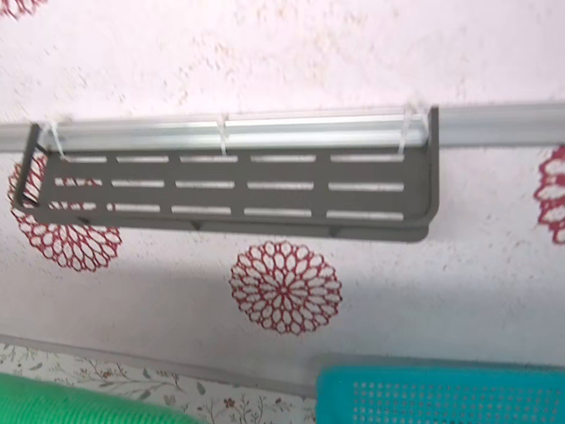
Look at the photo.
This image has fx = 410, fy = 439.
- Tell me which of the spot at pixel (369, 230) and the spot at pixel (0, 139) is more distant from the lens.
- The spot at pixel (0, 139)
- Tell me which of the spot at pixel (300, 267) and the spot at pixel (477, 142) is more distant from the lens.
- The spot at pixel (300, 267)
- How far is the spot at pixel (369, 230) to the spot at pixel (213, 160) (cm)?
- Around 19.1 cm
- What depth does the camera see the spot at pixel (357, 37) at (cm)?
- Around 44.6 cm
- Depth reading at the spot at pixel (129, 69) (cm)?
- Around 48.5 cm
